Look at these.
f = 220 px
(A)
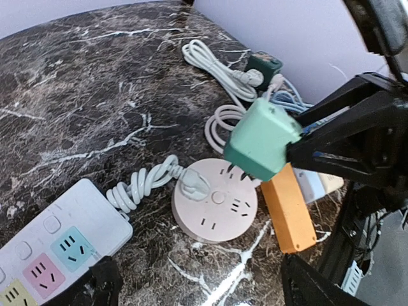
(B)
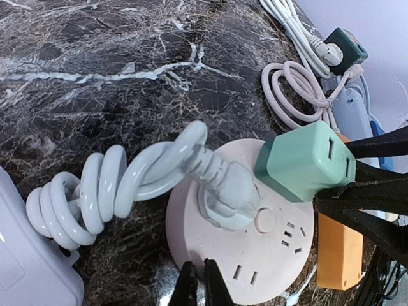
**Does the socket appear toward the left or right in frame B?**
right

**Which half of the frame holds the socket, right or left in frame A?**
left

